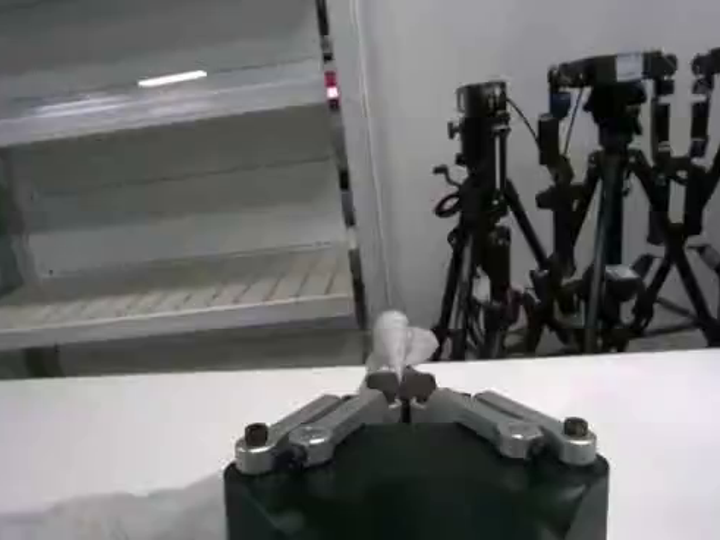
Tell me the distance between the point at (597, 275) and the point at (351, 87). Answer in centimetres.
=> Roughly 59.5 centimeters.
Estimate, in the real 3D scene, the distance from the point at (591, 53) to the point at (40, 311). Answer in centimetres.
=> ~145.7 centimeters
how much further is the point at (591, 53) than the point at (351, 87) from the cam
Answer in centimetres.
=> By about 55.5 centimeters.
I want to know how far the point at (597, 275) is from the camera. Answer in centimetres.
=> Close to 92.8 centimeters.
